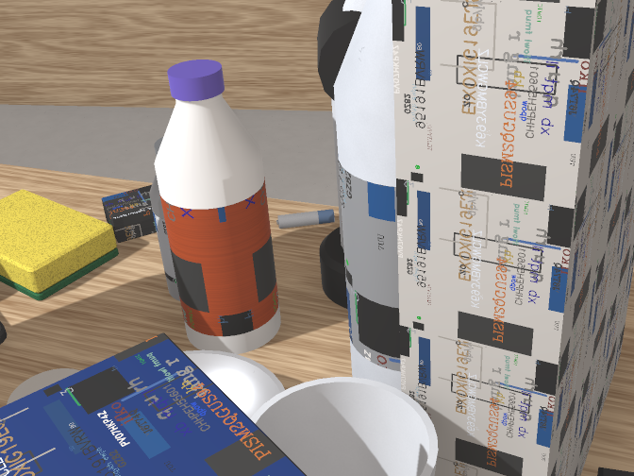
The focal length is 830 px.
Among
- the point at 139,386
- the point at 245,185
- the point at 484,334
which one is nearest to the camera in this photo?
the point at 139,386

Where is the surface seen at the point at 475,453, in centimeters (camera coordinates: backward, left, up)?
(-31.7, -6.1, -8.2)

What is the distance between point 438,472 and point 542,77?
0.172 m

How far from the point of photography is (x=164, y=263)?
57.1 centimetres

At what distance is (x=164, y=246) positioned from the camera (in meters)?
0.559

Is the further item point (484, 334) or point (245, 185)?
point (245, 185)

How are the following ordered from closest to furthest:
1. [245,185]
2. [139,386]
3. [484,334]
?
[139,386]
[484,334]
[245,185]

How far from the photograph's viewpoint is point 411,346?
30.5cm

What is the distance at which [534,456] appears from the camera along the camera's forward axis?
0.303 m

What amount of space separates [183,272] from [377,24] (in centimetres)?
20.9

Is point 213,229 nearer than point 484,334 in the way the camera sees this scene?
No

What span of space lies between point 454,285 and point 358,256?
13.8cm

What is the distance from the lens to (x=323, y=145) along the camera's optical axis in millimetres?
2873

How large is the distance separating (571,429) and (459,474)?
0.180ft

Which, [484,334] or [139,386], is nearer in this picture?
[139,386]

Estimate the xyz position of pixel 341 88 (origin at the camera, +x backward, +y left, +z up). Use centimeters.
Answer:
(-38.3, -1.1, 6.9)

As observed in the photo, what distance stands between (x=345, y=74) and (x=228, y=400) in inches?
7.59

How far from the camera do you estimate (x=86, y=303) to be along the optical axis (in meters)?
0.585

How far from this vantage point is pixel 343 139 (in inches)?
15.43

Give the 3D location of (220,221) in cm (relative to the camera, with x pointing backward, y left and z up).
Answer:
(-47.5, 5.5, 0.9)

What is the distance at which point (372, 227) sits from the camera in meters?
0.400

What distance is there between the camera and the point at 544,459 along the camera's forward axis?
0.990 feet

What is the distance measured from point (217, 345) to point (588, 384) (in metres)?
0.237
